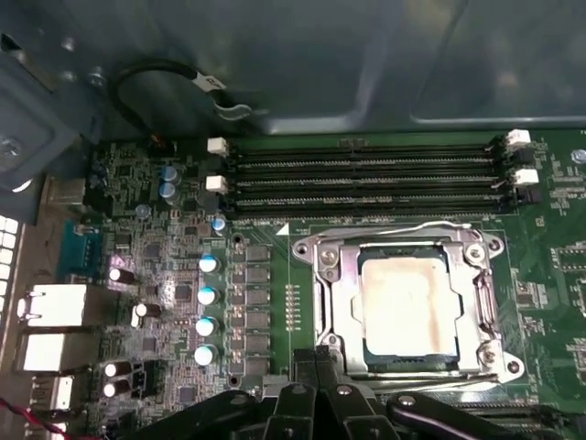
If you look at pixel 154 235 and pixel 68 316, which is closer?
pixel 68 316

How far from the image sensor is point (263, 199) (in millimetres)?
186

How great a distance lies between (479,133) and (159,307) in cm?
18.6

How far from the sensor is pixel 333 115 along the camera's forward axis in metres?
0.186

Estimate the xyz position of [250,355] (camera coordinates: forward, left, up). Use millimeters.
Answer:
(165, 18, -60)

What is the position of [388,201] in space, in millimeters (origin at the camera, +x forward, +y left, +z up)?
(183, -49, 11)

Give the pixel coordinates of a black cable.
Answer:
[163, 67]

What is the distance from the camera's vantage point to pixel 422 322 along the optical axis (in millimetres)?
161

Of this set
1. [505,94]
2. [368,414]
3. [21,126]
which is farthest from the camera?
[505,94]

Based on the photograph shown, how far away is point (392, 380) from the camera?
0.517ft

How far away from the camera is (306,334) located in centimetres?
16.9

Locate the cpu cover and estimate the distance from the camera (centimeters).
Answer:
(339, 294), 16.8 centimeters

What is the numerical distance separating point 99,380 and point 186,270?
2.45 inches

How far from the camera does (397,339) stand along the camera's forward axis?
16.0cm

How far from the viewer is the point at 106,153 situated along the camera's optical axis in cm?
19.7

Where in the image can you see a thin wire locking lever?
(434,225)

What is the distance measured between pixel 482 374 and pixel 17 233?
0.677 ft

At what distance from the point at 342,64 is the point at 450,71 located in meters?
0.046

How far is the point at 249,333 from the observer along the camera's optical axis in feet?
0.551

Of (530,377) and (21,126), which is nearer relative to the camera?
(21,126)
